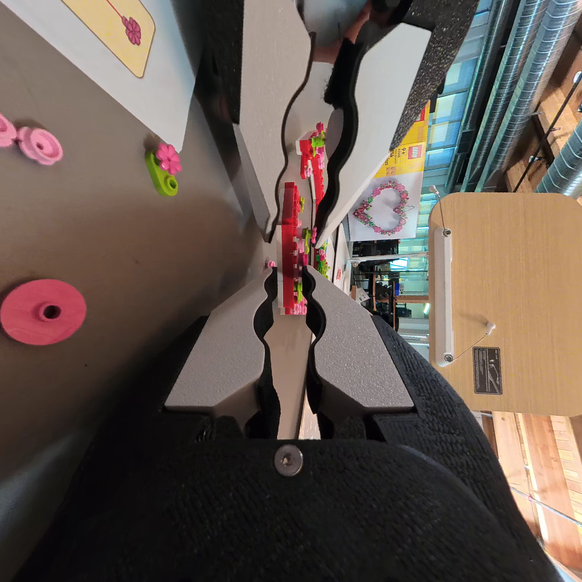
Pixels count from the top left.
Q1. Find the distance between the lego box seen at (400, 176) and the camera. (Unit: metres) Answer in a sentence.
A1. That's 0.449 m.

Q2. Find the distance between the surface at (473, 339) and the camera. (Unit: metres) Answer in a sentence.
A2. That's 0.377 m.

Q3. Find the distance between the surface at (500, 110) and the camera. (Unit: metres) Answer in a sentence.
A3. That's 4.499 m.

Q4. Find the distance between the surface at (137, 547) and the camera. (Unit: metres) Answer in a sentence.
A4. That's 0.040 m.

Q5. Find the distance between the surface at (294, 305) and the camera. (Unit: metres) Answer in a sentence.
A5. That's 0.153 m.

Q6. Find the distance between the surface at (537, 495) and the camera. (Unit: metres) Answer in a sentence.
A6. That's 3.754 m.

